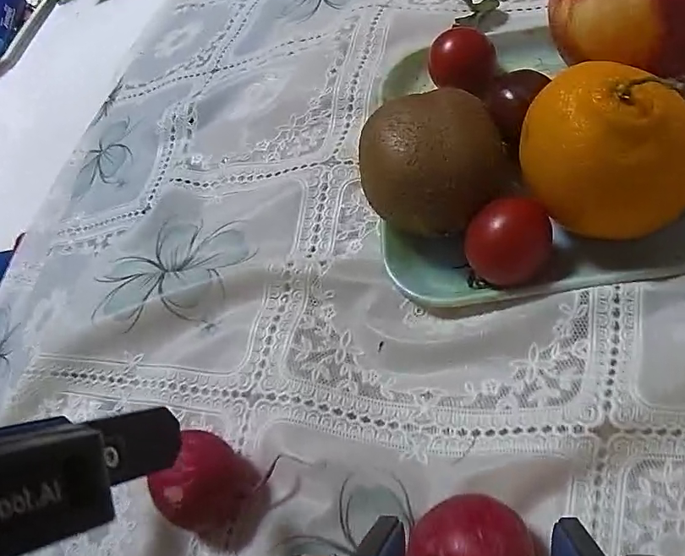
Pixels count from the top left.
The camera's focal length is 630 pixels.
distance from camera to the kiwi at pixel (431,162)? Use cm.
The camera is 23.3 centimetres from the kiwi at pixel (431,162).
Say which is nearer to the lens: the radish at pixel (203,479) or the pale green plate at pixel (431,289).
The radish is in front.
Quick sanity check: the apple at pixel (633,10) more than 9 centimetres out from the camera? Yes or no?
Yes
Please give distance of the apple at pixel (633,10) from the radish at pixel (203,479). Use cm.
Best guess: 23.0 centimetres.
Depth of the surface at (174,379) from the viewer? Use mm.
About 257 millimetres.
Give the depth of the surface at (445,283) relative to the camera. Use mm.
Roughly 243 millimetres.
